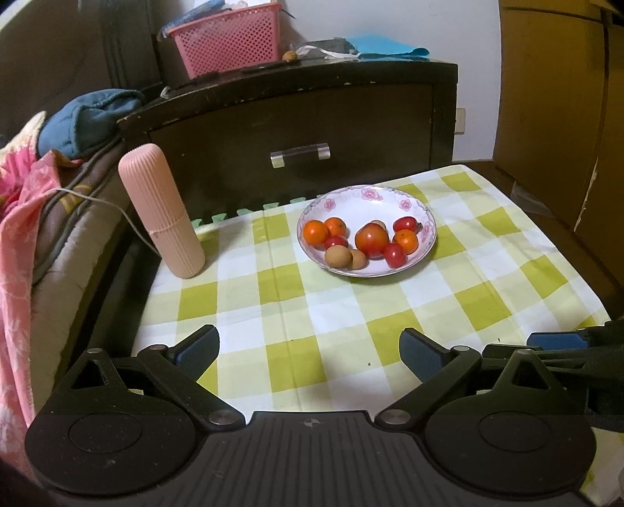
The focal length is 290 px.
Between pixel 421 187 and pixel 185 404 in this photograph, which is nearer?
pixel 185 404

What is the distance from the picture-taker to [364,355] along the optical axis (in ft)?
0.942

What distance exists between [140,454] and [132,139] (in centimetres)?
47.9

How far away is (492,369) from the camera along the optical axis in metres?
0.077

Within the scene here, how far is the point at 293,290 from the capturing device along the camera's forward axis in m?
0.360

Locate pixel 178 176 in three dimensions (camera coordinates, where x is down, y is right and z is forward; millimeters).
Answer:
(-147, -221, 435)

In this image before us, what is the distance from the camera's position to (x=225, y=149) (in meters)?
0.420

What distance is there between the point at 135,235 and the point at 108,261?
7.9 cm

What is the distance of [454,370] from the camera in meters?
0.079

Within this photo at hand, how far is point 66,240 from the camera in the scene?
260 millimetres

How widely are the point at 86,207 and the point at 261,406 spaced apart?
1.111 ft

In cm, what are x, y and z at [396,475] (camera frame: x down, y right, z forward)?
(3.9, 1.6, 4.2)

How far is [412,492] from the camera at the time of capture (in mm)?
37

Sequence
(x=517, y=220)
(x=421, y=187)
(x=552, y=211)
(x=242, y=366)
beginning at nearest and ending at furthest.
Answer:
(x=242, y=366), (x=517, y=220), (x=421, y=187), (x=552, y=211)

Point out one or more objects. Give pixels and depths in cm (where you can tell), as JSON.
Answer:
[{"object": "dark drawer cabinet", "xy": [304, 116], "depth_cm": 40.1}, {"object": "large red tomato", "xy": [372, 240], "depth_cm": 34.4}, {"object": "white plate", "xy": [366, 203], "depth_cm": 44.0}, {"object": "bed", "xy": [46, 218]}, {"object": "worktop", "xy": [312, 312], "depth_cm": 33.4}, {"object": "ribbed pink case", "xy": [162, 210], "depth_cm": 31.2}]

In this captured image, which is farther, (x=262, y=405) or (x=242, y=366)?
(x=242, y=366)

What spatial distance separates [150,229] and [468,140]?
1.006 metres

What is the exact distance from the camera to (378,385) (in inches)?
10.29
